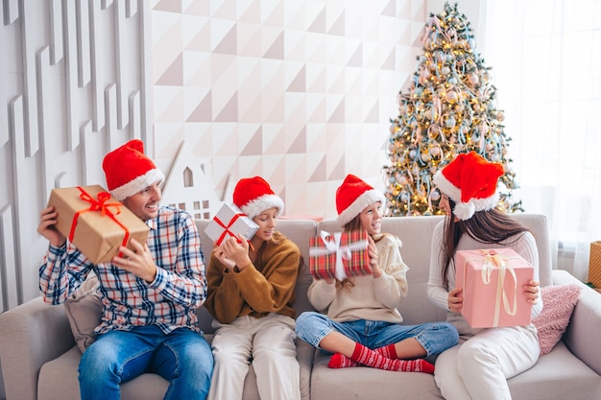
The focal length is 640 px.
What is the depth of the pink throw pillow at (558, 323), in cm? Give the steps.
Opposite edges: (563, 284), (543, 355)
True span ≈ 29.1 cm
Apparent span = √((563 − 543)² + (355 − 284)²) = 74 px
Distance = focal length × true span / apparent span = 640 × 29.1 / 74 = 251.7 cm
